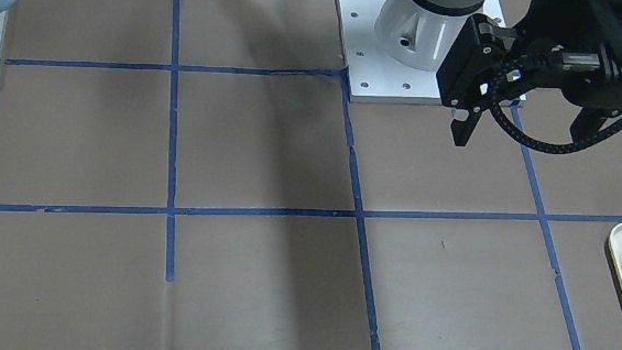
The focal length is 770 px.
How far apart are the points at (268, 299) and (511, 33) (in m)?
0.484
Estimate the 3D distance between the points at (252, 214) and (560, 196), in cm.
40.8
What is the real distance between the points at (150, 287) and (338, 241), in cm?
24.1
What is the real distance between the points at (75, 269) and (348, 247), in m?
0.335
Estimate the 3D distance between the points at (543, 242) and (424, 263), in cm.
16.2
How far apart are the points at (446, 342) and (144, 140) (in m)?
0.469
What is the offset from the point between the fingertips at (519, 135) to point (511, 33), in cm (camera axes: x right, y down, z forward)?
-3.9, -4.8, -9.1
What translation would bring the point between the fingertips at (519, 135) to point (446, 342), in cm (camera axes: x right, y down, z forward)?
3.9, 18.3, 32.8
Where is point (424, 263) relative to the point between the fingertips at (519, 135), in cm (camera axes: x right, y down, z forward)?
2.5, 9.0, 37.7
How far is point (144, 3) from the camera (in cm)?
115.3
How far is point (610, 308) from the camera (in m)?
0.928
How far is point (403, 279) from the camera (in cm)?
94.0
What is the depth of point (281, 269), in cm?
93.8
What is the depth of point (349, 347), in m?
0.889
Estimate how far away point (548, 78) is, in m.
0.492
